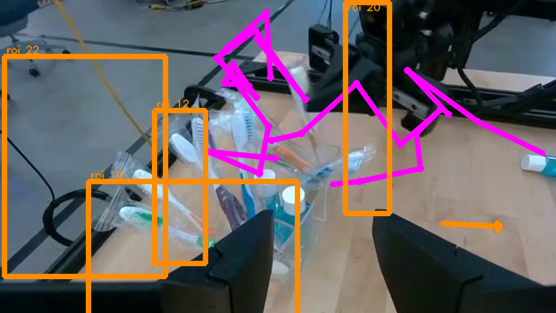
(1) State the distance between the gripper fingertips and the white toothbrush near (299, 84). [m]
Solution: 0.221 m
